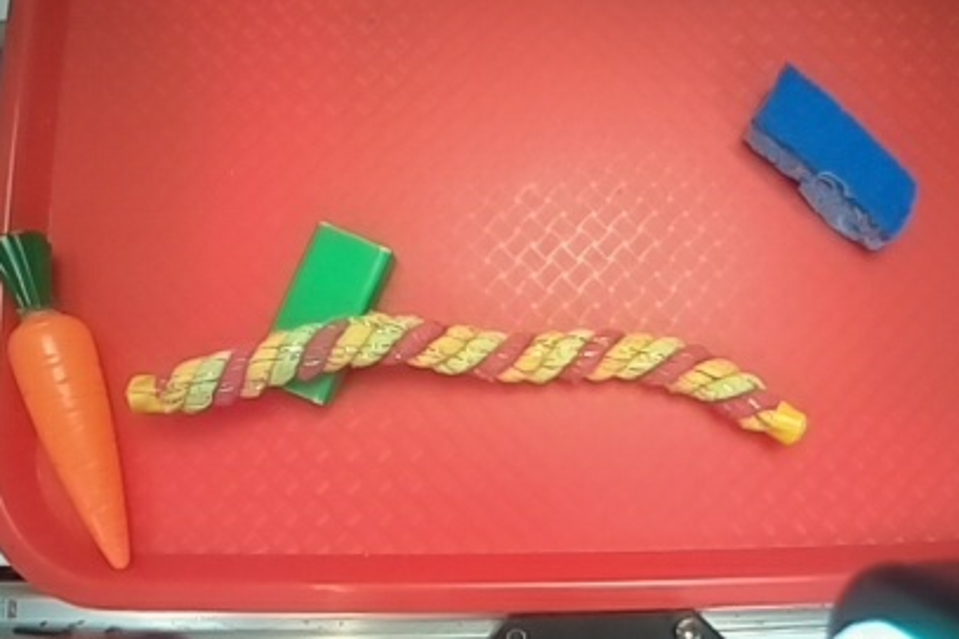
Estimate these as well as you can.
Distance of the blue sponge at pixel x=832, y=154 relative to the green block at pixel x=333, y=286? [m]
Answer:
0.187
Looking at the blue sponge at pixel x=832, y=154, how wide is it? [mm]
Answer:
31
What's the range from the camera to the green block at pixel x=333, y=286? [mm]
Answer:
274
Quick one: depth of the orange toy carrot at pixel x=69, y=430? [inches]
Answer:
10.3
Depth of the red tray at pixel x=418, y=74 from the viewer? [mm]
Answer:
297
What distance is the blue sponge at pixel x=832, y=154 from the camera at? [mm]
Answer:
281
